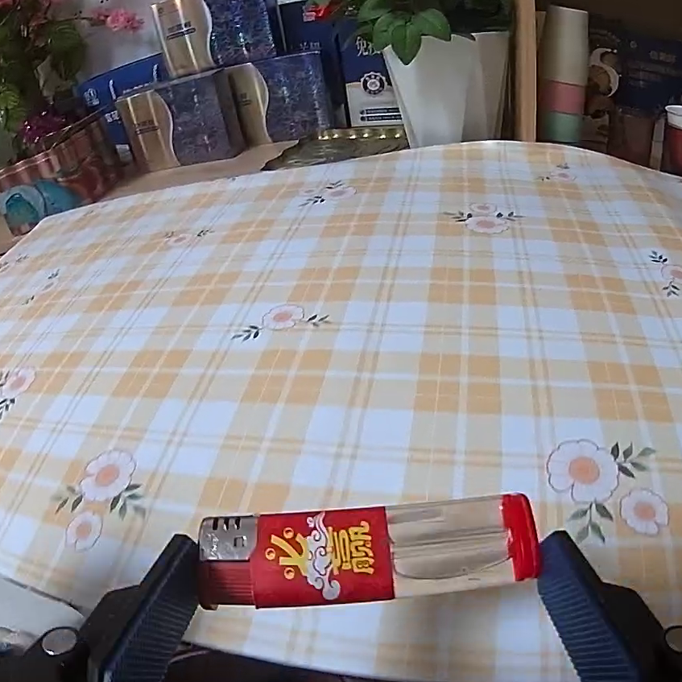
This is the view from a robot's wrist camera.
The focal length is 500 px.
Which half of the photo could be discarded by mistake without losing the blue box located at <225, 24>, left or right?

right

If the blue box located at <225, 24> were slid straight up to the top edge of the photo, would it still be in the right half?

no

